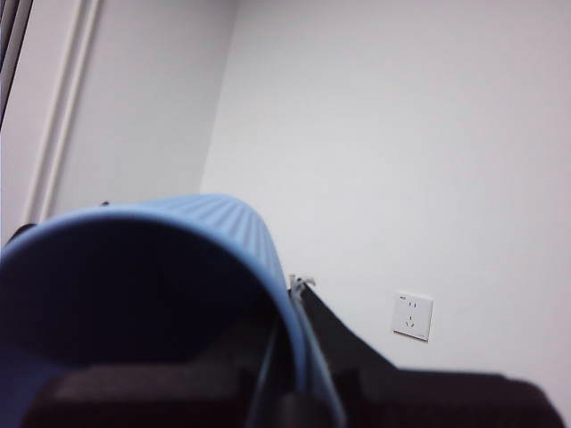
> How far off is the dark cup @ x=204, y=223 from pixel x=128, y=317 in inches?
3.3 in
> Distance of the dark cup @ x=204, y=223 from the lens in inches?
3.7 in
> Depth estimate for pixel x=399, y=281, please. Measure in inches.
38.9 in
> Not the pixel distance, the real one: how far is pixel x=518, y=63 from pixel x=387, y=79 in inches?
12.1 in
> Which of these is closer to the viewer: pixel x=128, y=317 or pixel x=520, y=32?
Pixel x=128, y=317
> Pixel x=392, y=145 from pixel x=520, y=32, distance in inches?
14.7 in
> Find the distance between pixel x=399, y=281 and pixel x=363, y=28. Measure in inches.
27.7 in
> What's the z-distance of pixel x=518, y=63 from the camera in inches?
35.7 in
